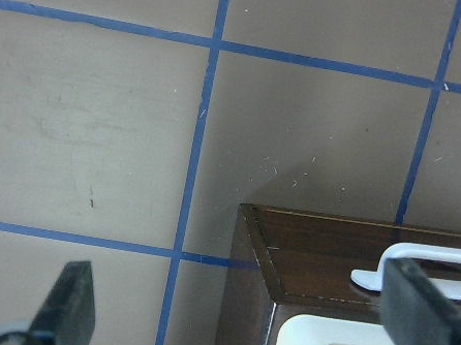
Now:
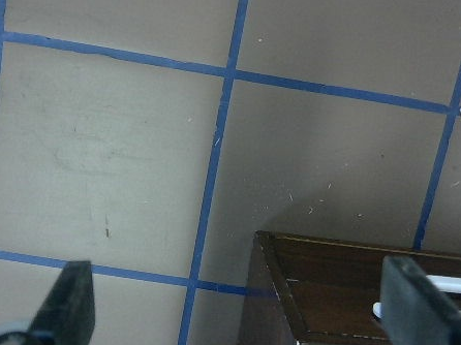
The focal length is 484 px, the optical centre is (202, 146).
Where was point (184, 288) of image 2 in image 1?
[168, 259]
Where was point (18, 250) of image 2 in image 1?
[2, 219]
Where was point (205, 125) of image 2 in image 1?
[190, 96]
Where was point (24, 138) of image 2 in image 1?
[8, 107]
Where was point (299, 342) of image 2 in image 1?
[276, 304]
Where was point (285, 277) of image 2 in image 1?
[266, 245]
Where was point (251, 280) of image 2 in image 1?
[235, 251]
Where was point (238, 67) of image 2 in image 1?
[224, 38]
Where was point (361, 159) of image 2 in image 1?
[345, 132]
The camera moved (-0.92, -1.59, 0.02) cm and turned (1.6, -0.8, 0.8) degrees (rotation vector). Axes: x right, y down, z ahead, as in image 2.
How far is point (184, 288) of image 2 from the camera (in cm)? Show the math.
In image 1: (168, 259)
Lens distortion: small
Without the rotation = (168, 259) rotated by (-1.6, 0.8, -0.8) degrees = (176, 274)
Disparity in y = 274 - 288 = -14 px
Pixels from centre = 274 - 146 = 128 px
Depth = (focal length × move down - pixels from centre × move ahead) / disparity = (484 × (-1.59) - 128 × 0.02) / (-14) = (-769.56 - 2.56) / (-14) = -772.12 / (-14) = 55.2 cm
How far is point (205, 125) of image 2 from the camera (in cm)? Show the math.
In image 1: (190, 96)
Lens distortion: small
Without the rotation = (190, 96) rotated by (-1.6, 0.8, -0.8) degrees = (196, 110)
Disparity in y = 110 - 125 = -15 px
Pixels from centre = 110 - 146 = -36 px
Depth = (focal length × move down - pixels from centre × move ahead) / disparity = (484 × (-1.59) - (-36) × 0.02) / (-15) = (-769.56 - (-0.72)) / (-15) = -768.84 / (-15) = 51.3 cm
